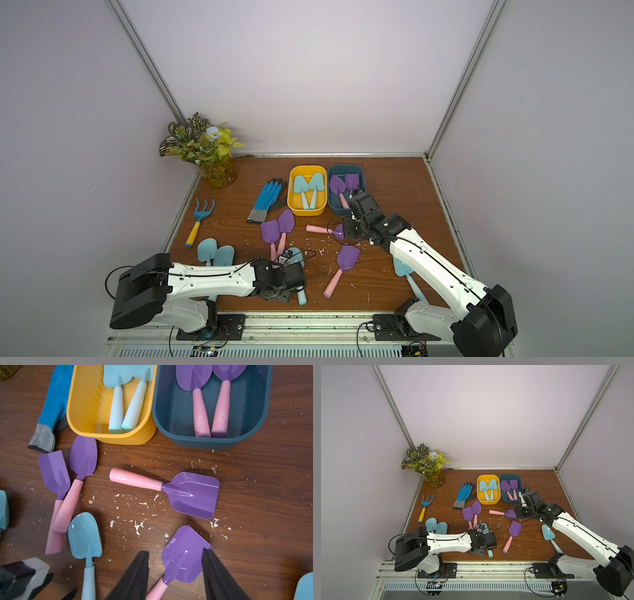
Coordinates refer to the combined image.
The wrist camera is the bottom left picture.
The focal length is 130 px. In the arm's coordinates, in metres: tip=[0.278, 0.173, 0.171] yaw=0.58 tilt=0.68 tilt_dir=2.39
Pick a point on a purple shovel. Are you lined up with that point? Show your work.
Purple shovel: at (182, 561)
Going straight down, the gripper lands at: (185, 531)
Gap right in the image: about -0.008 m
Gap up in the image: about -0.050 m
Image right, in the arm's axes = (cos(yaw), sin(yaw)) = (cos(0.58), sin(0.58)) = (0.836, 0.548)
Image up, in the arm's axes = (-sin(yaw), cos(yaw)) = (-0.548, 0.836)
Move = gap right * image right + gap up * image up = -0.008 * (0.836, 0.548) + (-0.050) * (-0.548, 0.836) = (0.021, -0.046) m
Target = tip + move = (0.278, 0.173) + (0.021, -0.046) = (0.299, 0.127) m
Distance to move = sqrt(0.021^2 + (-0.046)^2) = 0.051 m
Lined up (within 0.02 m)? 0.051 >= 0.02, so no
